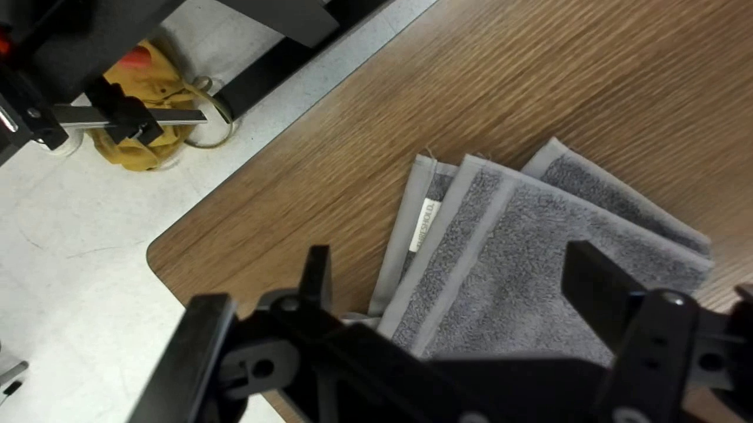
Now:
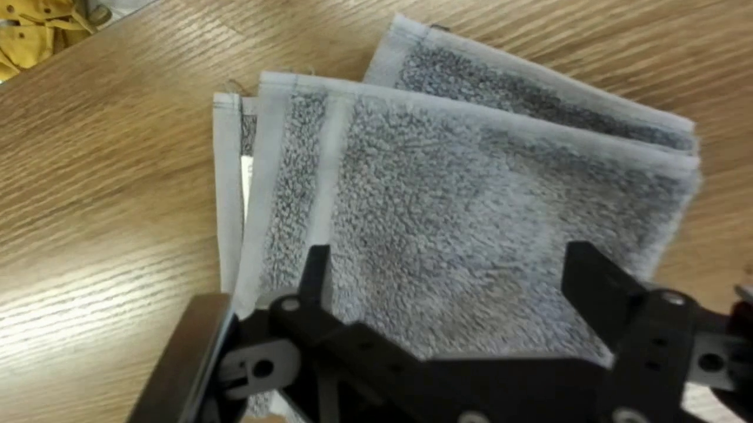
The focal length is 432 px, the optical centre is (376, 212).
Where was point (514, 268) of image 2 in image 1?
out of view
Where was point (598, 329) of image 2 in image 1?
on the gripper
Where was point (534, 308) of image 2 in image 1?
out of view
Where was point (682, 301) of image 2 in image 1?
on the gripper
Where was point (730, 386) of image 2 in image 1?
on the gripper
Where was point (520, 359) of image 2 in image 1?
on the gripper
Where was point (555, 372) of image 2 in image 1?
on the gripper
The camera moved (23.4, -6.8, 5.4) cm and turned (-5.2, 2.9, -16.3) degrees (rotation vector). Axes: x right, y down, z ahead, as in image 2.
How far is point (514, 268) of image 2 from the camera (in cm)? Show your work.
In image 1: out of view, so can't triangulate
Depth ≈ 19.7 cm
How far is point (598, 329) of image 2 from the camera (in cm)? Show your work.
In image 1: it moves with the camera, so can't triangulate
Depth ≈ 13.8 cm
